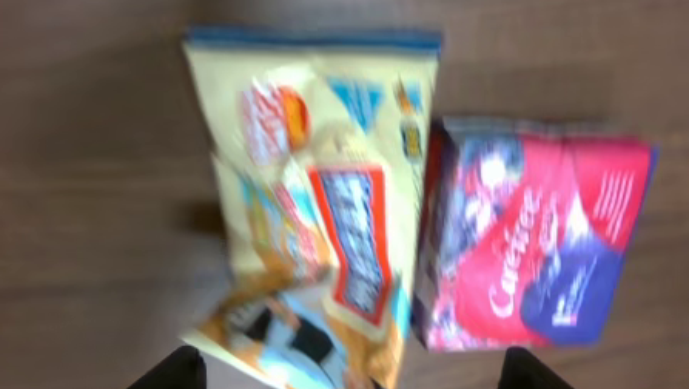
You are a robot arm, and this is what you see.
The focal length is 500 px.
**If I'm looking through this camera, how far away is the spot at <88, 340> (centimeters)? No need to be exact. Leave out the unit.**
31

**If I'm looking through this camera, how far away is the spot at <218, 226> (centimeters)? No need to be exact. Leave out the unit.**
30

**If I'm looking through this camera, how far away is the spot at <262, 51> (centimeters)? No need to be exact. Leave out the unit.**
25

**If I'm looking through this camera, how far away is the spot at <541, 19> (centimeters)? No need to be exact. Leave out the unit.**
29

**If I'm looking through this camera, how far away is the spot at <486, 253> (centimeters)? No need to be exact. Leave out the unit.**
27

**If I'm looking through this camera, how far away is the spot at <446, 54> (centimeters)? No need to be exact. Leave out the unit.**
29

